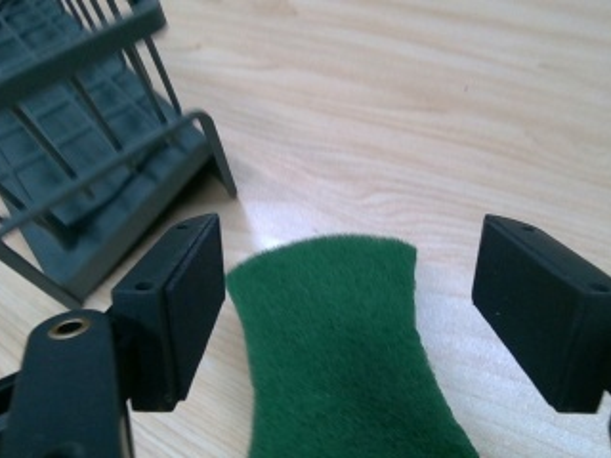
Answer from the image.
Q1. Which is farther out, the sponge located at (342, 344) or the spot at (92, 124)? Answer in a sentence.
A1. It's the spot at (92, 124).

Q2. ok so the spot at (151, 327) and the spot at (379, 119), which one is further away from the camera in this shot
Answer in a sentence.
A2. The spot at (379, 119) is the farther one.

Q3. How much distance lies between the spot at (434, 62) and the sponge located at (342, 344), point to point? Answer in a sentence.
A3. It comes to 20.3 cm.

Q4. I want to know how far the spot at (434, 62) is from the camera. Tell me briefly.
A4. Depth: 26.4 cm.

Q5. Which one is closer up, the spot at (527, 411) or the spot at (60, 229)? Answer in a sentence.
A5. That's the spot at (527, 411).

